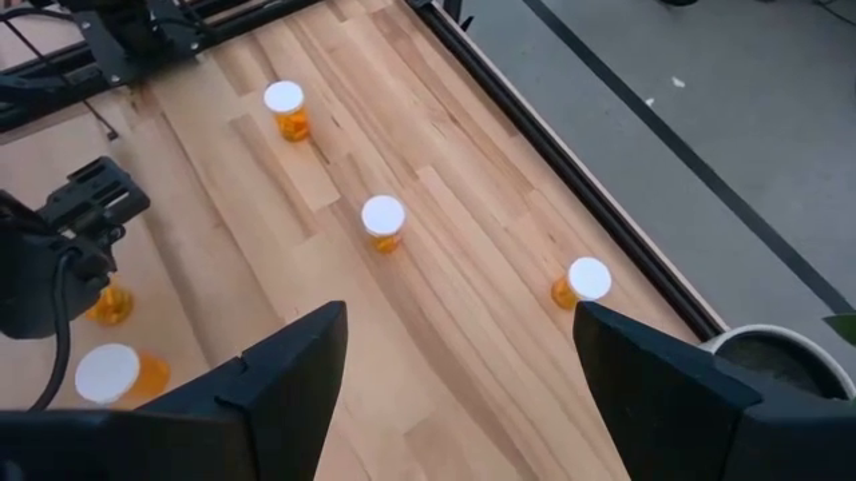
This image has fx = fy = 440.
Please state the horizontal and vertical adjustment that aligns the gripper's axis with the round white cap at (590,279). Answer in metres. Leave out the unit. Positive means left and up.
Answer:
-0.160, -0.137
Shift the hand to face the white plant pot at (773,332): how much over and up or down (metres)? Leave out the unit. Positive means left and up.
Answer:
-0.286, -0.144
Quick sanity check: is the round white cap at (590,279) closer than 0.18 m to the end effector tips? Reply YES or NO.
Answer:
NO
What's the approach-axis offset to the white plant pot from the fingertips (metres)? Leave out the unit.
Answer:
0.221
